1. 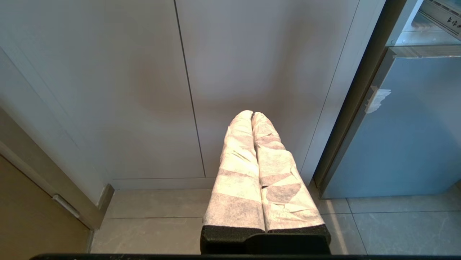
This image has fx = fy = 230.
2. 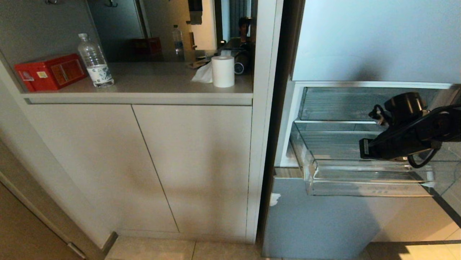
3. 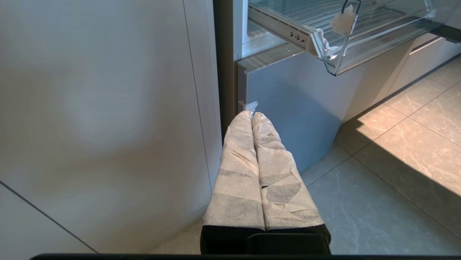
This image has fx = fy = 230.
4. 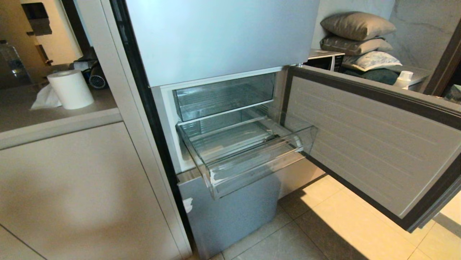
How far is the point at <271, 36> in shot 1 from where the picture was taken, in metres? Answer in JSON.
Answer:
{"value_m": 0.652}
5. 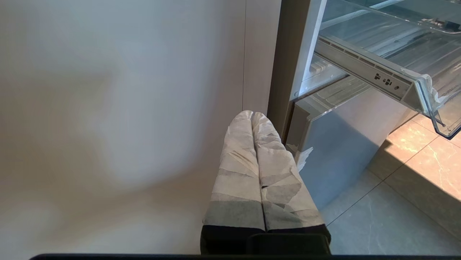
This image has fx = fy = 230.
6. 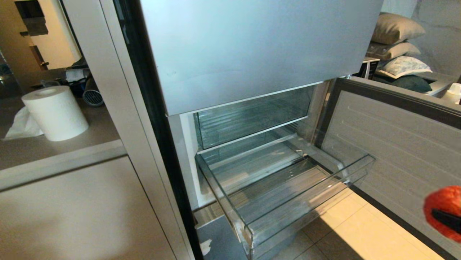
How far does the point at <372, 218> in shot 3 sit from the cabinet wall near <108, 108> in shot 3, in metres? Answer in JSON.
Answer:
{"value_m": 1.225}
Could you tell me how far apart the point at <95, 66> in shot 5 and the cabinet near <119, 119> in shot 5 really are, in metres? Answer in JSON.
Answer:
{"value_m": 0.082}
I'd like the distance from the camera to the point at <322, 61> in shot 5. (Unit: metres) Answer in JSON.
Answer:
{"value_m": 0.508}
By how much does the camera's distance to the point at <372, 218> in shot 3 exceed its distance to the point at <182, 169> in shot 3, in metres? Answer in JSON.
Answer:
{"value_m": 0.313}
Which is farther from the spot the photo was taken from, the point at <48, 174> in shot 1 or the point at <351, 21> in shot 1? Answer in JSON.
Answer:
{"value": "point at <48, 174> in shot 1"}
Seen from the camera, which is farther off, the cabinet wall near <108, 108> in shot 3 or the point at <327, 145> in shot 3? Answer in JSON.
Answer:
{"value": "point at <327, 145> in shot 3"}
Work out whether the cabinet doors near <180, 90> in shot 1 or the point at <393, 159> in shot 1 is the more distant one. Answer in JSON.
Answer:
{"value": "point at <393, 159> in shot 1"}
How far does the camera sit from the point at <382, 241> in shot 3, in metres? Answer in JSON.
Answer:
{"value_m": 1.062}
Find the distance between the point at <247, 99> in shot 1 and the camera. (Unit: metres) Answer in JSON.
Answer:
{"value_m": 0.813}
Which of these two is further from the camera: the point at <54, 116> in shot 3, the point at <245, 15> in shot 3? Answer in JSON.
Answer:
{"value": "point at <245, 15> in shot 3"}
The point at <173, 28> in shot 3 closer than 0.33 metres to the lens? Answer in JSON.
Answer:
{"value": false}
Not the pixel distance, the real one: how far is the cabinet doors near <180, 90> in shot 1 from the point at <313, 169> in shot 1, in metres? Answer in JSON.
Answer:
{"value_m": 0.726}
